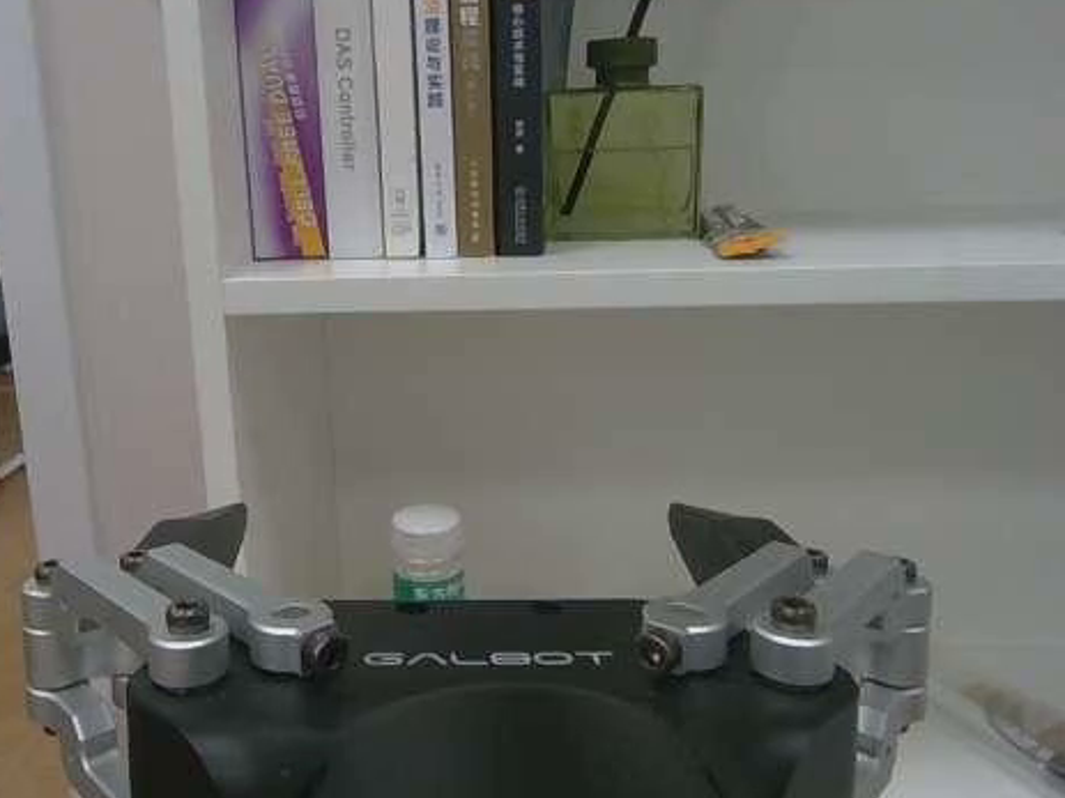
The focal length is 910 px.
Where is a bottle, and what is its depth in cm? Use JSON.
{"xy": [426, 536], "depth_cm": 49.2}
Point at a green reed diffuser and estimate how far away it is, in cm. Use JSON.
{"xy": [622, 141], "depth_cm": 52.8}
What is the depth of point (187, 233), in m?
0.447
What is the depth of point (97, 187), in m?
0.706
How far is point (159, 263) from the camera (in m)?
0.713
